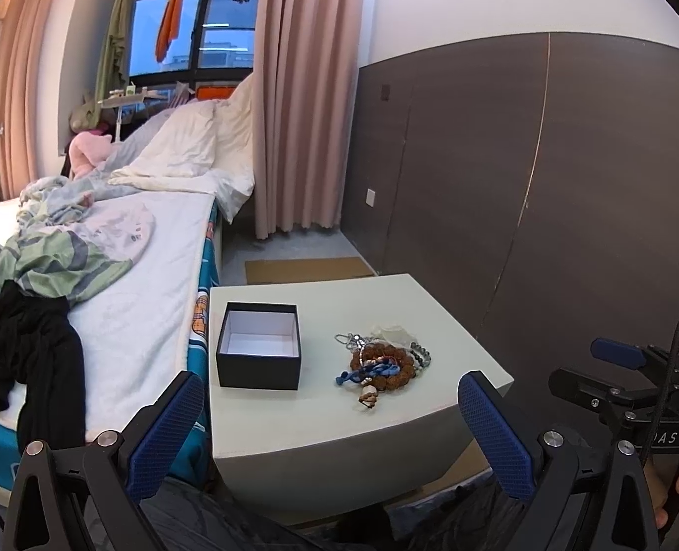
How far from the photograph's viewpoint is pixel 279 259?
1713 millimetres

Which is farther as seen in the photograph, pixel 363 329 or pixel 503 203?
pixel 503 203

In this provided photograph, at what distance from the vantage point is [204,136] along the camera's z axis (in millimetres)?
1537

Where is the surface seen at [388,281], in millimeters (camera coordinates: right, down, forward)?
(108, 12, 668)

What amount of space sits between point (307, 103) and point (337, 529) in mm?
1977

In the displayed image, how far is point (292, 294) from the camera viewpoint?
1.906 ft

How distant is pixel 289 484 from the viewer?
33.4cm

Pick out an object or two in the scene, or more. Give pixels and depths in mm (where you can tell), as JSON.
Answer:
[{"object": "dark panelled wall", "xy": [549, 197], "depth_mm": 659}, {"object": "bed", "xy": [127, 297], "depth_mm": 482}, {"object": "pale side table", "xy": [277, 415], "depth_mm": 331}, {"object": "open black box", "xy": [259, 351]}]

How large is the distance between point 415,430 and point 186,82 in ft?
9.897

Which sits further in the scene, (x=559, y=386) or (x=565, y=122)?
(x=565, y=122)

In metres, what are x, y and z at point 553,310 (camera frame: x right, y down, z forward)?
(0.575, 0.090, 0.667)

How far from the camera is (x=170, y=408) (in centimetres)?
8.0

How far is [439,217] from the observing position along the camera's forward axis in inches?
45.24

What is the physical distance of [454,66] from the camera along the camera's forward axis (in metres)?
0.922

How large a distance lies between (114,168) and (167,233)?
1.113m

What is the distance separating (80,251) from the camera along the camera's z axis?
0.517m

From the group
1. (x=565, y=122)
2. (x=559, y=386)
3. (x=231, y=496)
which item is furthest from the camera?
(x=565, y=122)

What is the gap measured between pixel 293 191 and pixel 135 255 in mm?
1359
